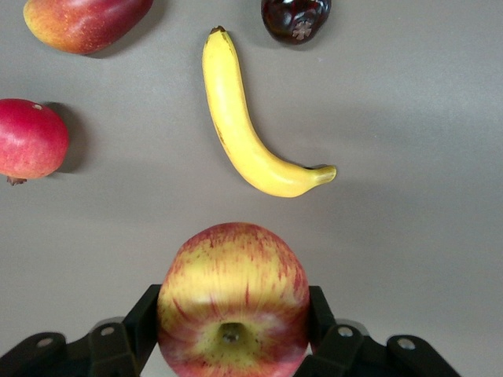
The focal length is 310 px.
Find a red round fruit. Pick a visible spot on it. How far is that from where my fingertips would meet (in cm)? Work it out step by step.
Where the fingertips would meet: pixel (234, 306), depth ~ 16.4 cm
Red round fruit: pixel (32, 140), depth ~ 28.2 cm
Forward = object depth - fingertip depth = 28.2 - 16.4 = 11.8 cm
Right of the fingertips ~ -19.7 cm
Down from the fingertips ~ -11.1 cm
Straight-line distance = sqrt(forward**2 + right**2 + down**2) = sqrt(11.8**2 + (-19.7)**2 + (-11.1)**2) = 25.5 cm
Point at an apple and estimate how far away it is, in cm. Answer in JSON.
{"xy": [232, 298], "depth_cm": 12.1}
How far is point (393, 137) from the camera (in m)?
0.33
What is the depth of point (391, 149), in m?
0.33
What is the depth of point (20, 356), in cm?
9.5
